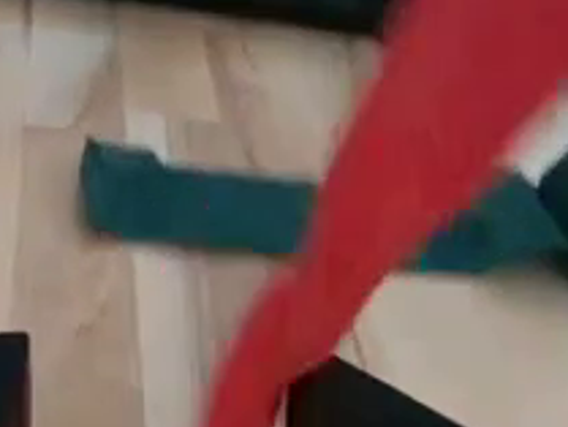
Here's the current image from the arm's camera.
which is deeper the point at (x=539, y=161) or the point at (x=72, y=131)
Answer in a sentence. Given the point at (x=539, y=161) and the point at (x=72, y=131), the farther one from the lens is the point at (x=539, y=161).
Quick one: depth of the point at (x=357, y=42)? Give it in inches. Answer in a sentence. The distance between the lens and the point at (x=357, y=42) is 19.2 inches.
I need to know if the point at (x=153, y=246) is closer than 20 inches to the camera. Answer yes or no. Yes.
How far do you reckon the point at (x=539, y=161) is from the point at (x=153, y=246)? Give it in inches. Answer in a sentence. The vector from the point at (x=539, y=161) to the point at (x=153, y=246) has a length of 8.3 inches.
Give the depth of the point at (x=112, y=137) relative to the camera. Give it in inches. Answer in a sentence. The camera's distance to the point at (x=112, y=137) comes out to 14.3 inches.
Measure how far the point at (x=357, y=42) and the point at (x=112, y=137) are from each other. Give it in inches. Answer in a sentence. The point at (x=357, y=42) and the point at (x=112, y=137) sit about 6.9 inches from each other.
